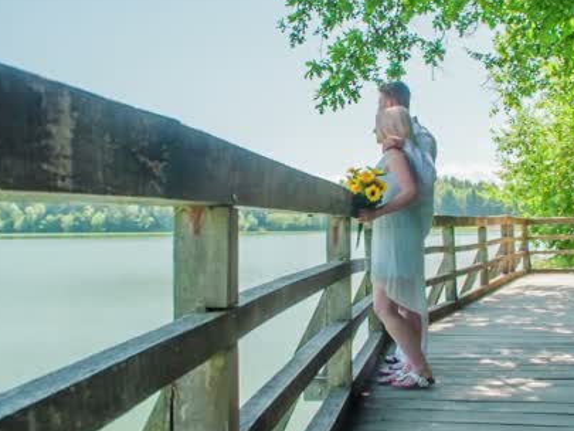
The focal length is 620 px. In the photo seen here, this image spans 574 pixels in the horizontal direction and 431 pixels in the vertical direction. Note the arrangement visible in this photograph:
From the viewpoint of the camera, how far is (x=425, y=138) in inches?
125

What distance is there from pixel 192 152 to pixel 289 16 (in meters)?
8.35

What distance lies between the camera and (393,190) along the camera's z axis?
10.2 feet

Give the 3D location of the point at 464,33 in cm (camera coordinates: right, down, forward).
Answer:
(304, -313, 1055)

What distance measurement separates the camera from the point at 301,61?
9.43 m

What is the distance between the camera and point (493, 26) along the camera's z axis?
10306mm

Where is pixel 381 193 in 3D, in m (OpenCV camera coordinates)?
(0.45, -0.10, 2.92)

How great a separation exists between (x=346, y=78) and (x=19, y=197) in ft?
28.3

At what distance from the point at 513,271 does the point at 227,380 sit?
9.76 meters

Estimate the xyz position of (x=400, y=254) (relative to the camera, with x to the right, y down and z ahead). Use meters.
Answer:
(0.58, 0.20, 3.14)

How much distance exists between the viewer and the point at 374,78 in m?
9.36

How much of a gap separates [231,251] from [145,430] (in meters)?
0.44

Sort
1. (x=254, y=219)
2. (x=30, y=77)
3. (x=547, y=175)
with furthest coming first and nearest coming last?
(x=547, y=175)
(x=254, y=219)
(x=30, y=77)

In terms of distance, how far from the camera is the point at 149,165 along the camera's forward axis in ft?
3.42

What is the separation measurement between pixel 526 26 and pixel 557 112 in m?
9.85

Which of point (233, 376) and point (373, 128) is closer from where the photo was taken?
point (233, 376)

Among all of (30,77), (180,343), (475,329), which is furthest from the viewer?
(475,329)

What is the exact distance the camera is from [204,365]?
4.64 feet

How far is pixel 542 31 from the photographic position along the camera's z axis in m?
6.62

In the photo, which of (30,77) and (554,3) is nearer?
(30,77)

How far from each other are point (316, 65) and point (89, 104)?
864 centimetres

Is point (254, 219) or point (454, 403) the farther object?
point (454, 403)

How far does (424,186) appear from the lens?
3.10 meters
